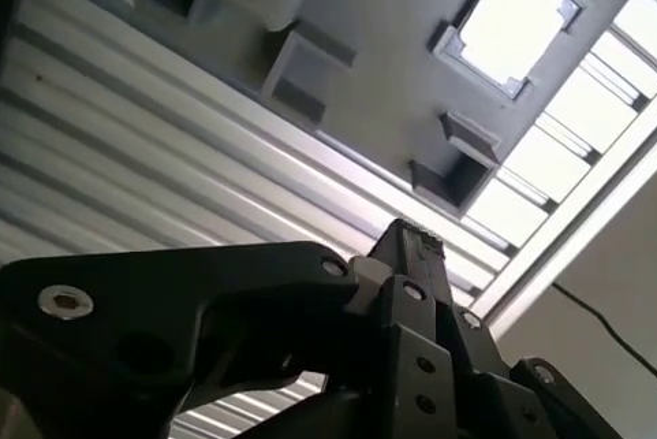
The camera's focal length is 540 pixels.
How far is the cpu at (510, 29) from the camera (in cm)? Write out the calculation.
True span ≈ 4.3 cm
Edge pixels: (475, 4), (543, 52)
Apparent span = √((543 - 475)² + (52 - 4)²) = 83 px
Distance = focal length × true span / apparent span = 540 × 4.3 / 83 = 28.0 cm
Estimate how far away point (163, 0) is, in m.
0.25
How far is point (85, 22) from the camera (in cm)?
28.9
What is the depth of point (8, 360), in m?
0.07
